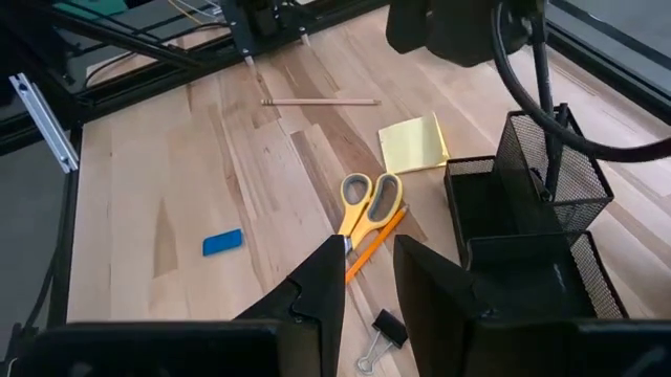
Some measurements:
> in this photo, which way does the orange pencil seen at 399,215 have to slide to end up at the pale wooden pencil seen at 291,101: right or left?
left
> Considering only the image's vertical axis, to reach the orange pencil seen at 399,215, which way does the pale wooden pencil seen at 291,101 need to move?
down
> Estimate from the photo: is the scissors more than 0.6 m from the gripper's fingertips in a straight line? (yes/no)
no
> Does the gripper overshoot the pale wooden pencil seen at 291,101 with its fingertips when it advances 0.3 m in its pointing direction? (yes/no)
no
